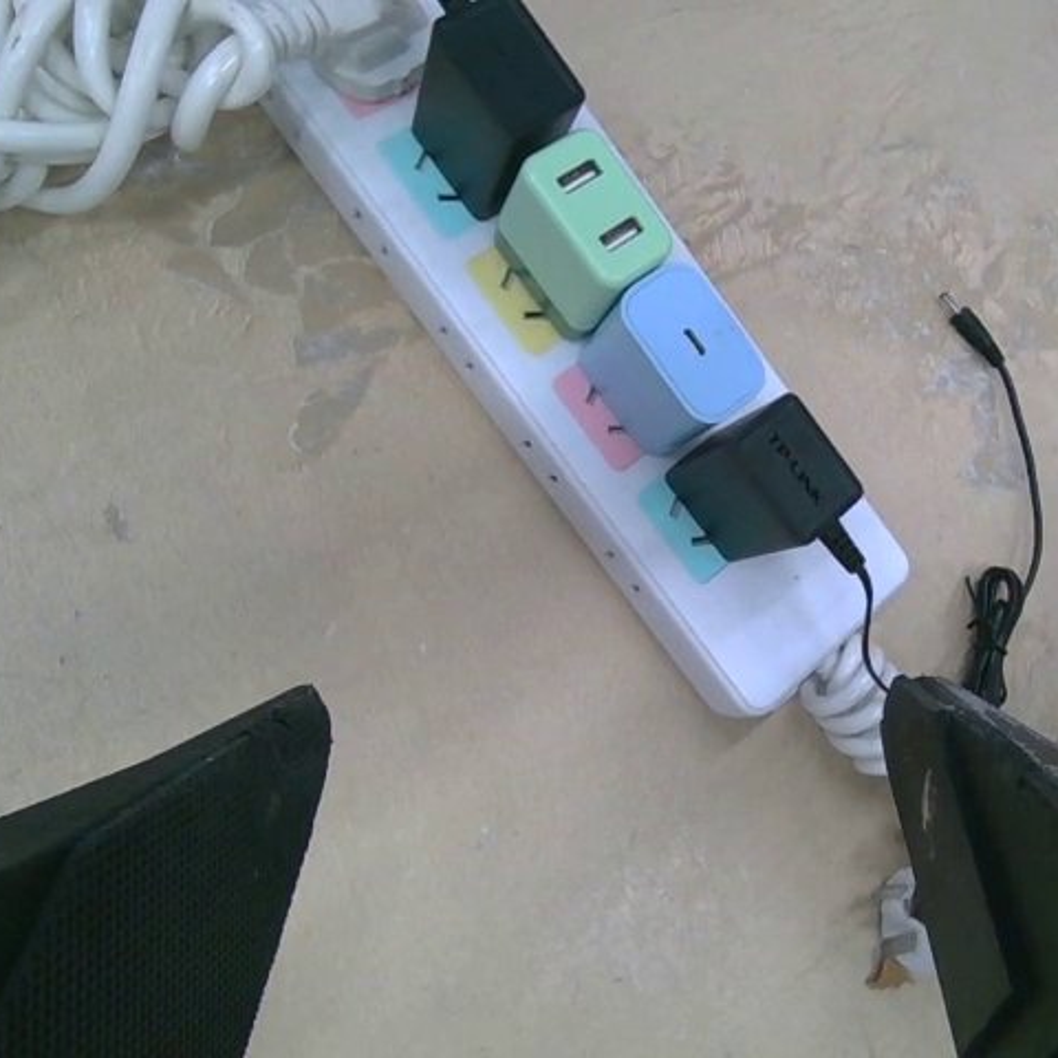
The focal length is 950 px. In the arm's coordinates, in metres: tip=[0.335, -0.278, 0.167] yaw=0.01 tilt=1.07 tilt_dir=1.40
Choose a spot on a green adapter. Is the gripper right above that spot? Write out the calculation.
Green adapter: at (583, 232)
Spot straight below the gripper: (480, 707)
Error right in the image ~ 0.008 m
Error up in the image ~ 0.117 m
Image right, in the arm's axes = (cos(yaw), sin(yaw)) = (cos(0.01), sin(0.01)) = (1.000, 0.010)
Image up, in the arm's axes = (-sin(yaw), cos(yaw)) = (-0.010, 1.000)
Move = error right * image right + error up * image up = 0.008 * (1.000, 0.010) + 0.117 * (-0.010, 1.000) = (0.007, 0.117) m
New position = tip + move = (0.335, -0.278) + (0.007, 0.117) = (0.342, -0.161) m
Distance to move = sqrt(0.007**2 + 0.117**2) = 0.117 m
Lined up (within 0.02 m)? 0.117 >= 0.02, so no
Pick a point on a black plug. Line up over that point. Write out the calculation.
Black plug: at (763, 483)
Spot straight below the gripper: (480, 707)
Error right in the image ~ 0.059 m
Error up in the image ~ 0.056 m
Image right, in the arm's axes = (cos(yaw), sin(yaw)) = (cos(0.01), sin(0.01)) = (1.000, 0.010)
Image up, in the arm's axes = (-sin(yaw), cos(yaw)) = (-0.010, 1.000)
Move = error right * image right + error up * image up = 0.059 * (1.000, 0.010) + 0.056 * (-0.010, 1.000) = (0.058, 0.057) m
New position = tip + move = (0.335, -0.278) + (0.058, 0.057) = (0.393, -0.221) m
Distance to move = sqrt(0.058**2 + 0.057**2) = 0.081 m
Lined up already (within 0.02 m)? 0.081 >= 0.02, so no
